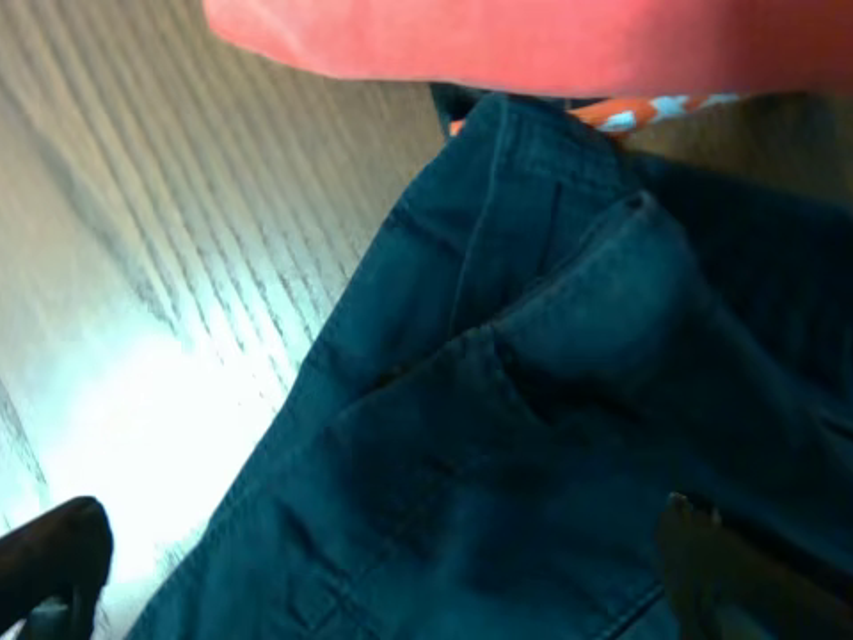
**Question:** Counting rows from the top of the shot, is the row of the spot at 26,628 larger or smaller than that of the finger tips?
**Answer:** larger

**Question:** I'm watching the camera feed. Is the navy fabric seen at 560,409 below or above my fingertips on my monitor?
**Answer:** above

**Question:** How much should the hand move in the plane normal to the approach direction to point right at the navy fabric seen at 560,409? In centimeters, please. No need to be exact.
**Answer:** 5 right, then 2 down

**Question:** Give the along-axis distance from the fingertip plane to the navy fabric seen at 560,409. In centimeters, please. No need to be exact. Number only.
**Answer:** 7

